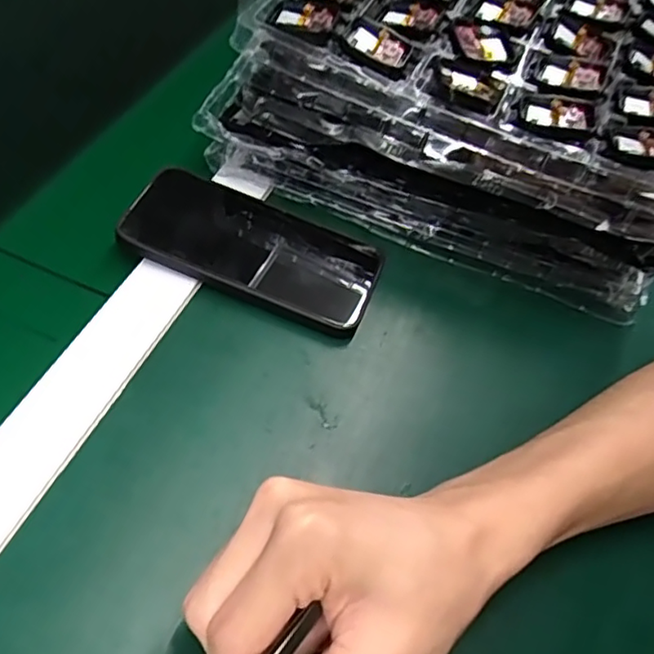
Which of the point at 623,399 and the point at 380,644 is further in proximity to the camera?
the point at 623,399

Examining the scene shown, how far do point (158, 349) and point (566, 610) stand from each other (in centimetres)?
25.0

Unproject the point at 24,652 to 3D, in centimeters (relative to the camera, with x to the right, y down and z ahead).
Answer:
(-12.8, 13.8, 23.2)

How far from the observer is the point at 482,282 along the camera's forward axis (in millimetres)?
429

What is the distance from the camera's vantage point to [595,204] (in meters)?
0.381

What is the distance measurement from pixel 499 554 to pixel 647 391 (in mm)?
132

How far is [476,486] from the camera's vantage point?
27.5 cm

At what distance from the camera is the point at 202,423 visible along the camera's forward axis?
1.043ft

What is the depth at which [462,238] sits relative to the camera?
41.7cm

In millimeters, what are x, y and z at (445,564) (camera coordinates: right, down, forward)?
(45, 91, 232)

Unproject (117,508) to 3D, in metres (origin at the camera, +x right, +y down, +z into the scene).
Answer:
(-0.102, 0.088, 0.279)

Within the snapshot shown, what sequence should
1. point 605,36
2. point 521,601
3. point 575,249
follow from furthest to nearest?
point 605,36, point 575,249, point 521,601

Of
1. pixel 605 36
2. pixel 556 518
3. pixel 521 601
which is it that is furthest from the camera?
pixel 605 36

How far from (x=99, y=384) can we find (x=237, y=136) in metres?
0.193

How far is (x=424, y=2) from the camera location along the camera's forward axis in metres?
0.445

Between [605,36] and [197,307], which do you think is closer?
[197,307]

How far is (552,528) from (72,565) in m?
0.213

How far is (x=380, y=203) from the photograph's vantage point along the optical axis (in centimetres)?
42.0

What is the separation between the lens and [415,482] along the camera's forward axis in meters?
0.323

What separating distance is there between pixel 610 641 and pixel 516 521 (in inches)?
3.69

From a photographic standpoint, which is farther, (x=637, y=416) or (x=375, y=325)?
(x=375, y=325)

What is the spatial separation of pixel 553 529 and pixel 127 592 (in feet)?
0.619

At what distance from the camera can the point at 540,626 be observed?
28.9cm
